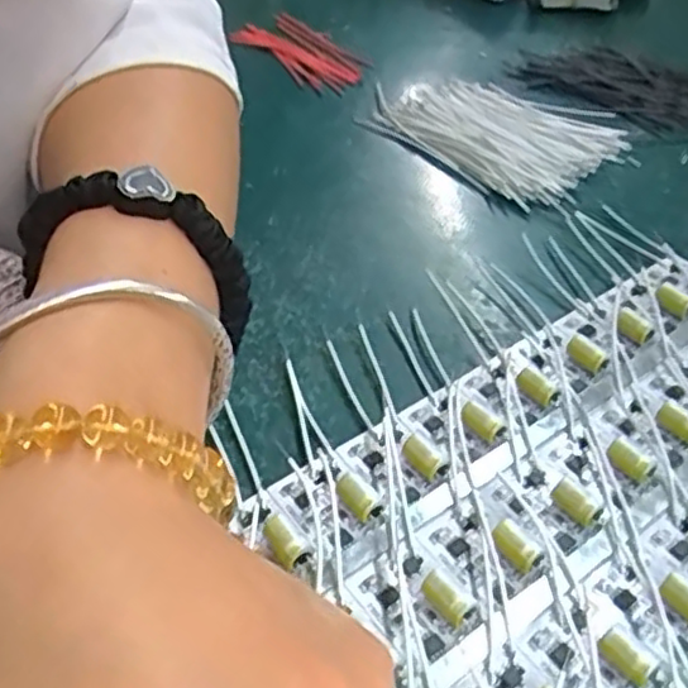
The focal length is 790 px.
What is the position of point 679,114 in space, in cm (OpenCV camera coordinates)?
(16.6, -11.3, 38.1)

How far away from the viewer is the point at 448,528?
20.7 cm

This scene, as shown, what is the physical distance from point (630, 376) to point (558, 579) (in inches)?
3.15

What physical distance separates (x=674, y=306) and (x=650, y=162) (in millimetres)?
116

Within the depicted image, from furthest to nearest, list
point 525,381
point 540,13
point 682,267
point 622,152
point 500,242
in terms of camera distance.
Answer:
point 540,13 → point 622,152 → point 500,242 → point 682,267 → point 525,381

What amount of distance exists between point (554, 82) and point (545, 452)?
25.6cm

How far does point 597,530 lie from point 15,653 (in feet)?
0.476

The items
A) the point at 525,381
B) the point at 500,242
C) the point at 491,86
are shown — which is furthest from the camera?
the point at 491,86

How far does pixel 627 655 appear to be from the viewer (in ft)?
0.565

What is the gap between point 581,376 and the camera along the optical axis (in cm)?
24.3

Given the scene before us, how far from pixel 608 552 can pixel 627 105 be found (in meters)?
0.269

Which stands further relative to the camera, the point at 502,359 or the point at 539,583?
the point at 502,359

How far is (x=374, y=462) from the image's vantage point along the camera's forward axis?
0.222 m

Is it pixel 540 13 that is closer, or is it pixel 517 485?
pixel 517 485

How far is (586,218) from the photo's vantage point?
311 millimetres

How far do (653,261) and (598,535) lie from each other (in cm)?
12.6

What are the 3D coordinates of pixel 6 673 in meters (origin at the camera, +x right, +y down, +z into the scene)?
(-0.044, 0.043, 0.106)

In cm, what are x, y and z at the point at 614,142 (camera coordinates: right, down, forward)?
(12.6, -9.4, 36.1)

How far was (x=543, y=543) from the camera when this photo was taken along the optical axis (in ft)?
0.644

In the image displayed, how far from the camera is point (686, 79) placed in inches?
15.42

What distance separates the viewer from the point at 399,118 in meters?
0.368

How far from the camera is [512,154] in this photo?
34.2 cm

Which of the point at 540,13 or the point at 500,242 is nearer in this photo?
the point at 500,242
